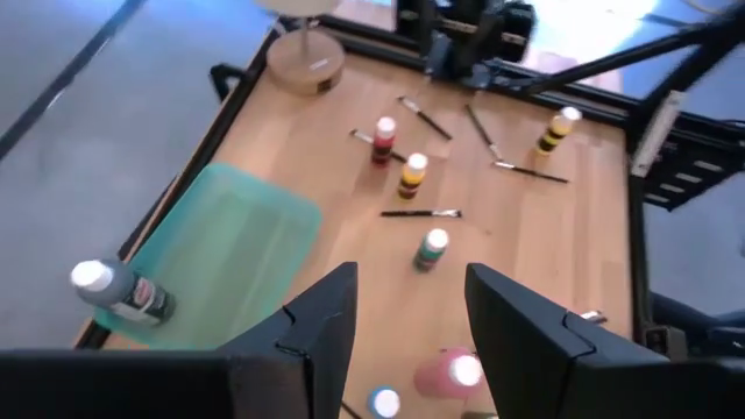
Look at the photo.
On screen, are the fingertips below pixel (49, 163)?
Yes.
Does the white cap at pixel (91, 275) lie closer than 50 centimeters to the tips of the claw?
Yes.
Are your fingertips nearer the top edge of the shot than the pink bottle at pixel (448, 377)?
Yes.
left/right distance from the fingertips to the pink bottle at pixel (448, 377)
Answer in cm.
Right by 6.2 centimeters.
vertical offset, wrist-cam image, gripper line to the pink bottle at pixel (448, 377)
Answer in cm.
Down by 22.8 centimeters.
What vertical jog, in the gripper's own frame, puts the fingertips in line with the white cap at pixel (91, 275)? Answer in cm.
Down by 13.0 centimeters.
